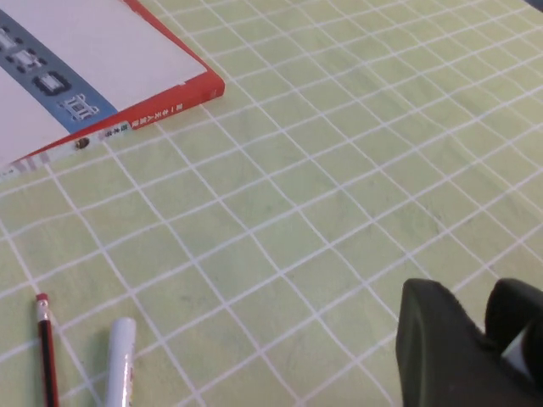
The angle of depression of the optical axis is 49 deg.
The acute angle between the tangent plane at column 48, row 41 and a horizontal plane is 1 deg.
